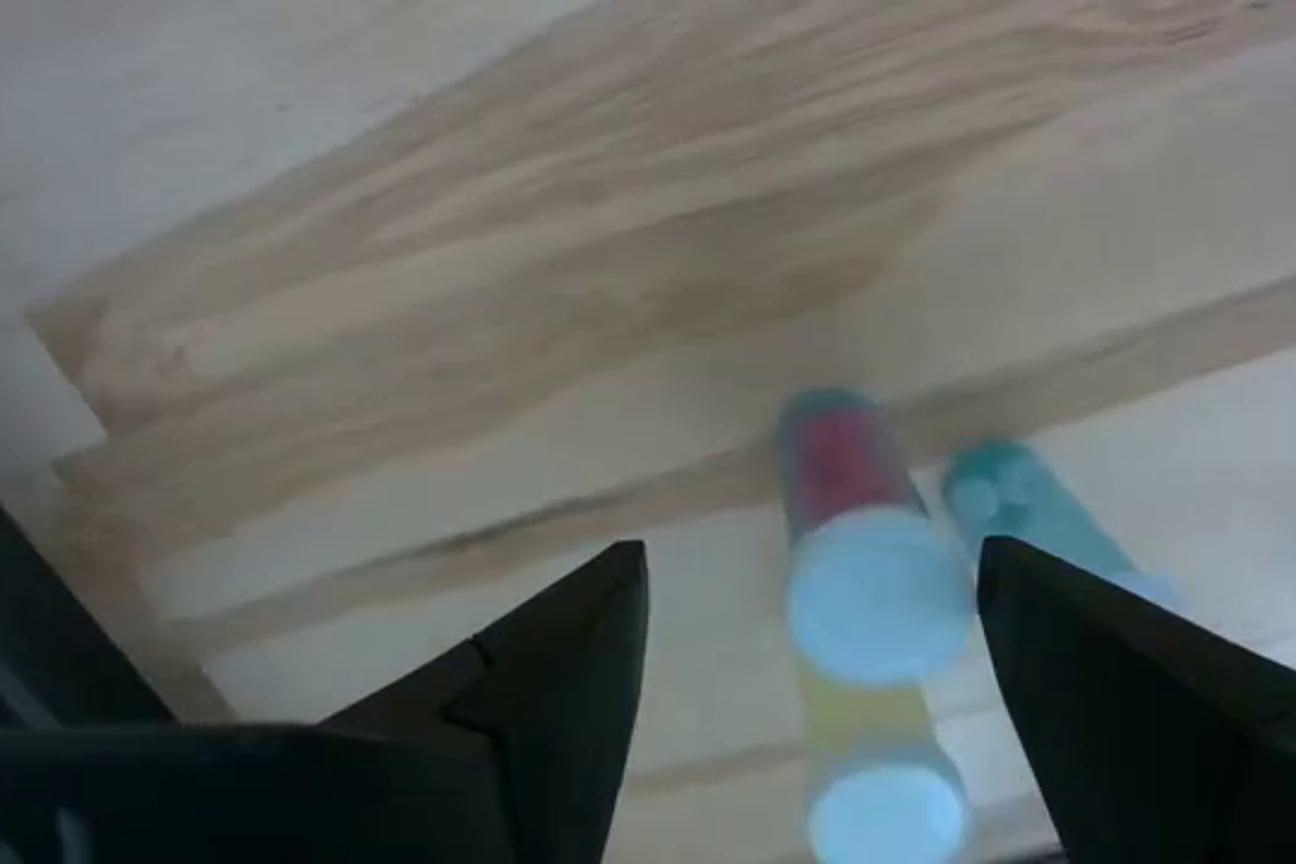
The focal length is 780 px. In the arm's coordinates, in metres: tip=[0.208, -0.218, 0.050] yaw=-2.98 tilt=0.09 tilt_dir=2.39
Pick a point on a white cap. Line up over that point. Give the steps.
White cap: at (882, 591)
Spot straight below the gripper: (814, 575)
Gap right in the image ≈ 0.008 m
Gap up in the image ≈ 0.000 m
Image right, in the arm's axes = (cos(yaw), sin(yaw)) = (cos(-2.98), sin(-2.98)) = (-0.987, -0.161)
Image up, in the arm's axes = (-sin(yaw), cos(yaw)) = (0.161, -0.987)
Move = gap right × image right + gap up × image up = 0.008 × (-0.987, -0.161) + 0.000 × (0.161, -0.987) = (-0.008, -0.001) m
Target = tip + move = (0.208, -0.218) + (-0.008, -0.001) = (0.200, -0.219) m
Length of the move = √((-0.008)² + (-0.001)²) = 0.008 m
Lined up before moving (within 0.02 m)? 0.008 < 0.02, so yes
